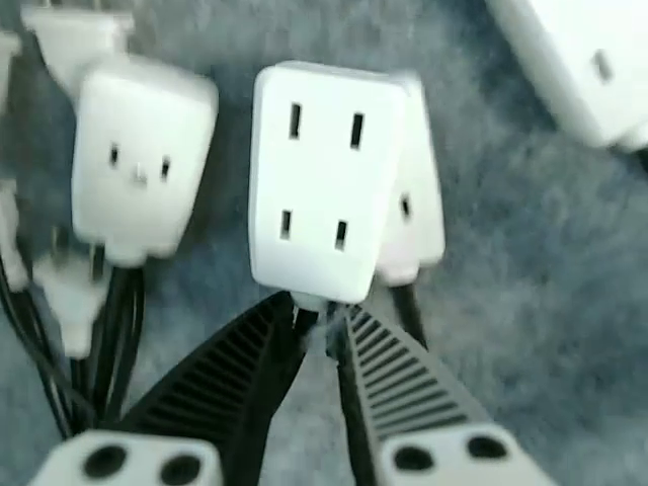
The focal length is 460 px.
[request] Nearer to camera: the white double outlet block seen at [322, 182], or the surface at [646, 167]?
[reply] the white double outlet block seen at [322, 182]
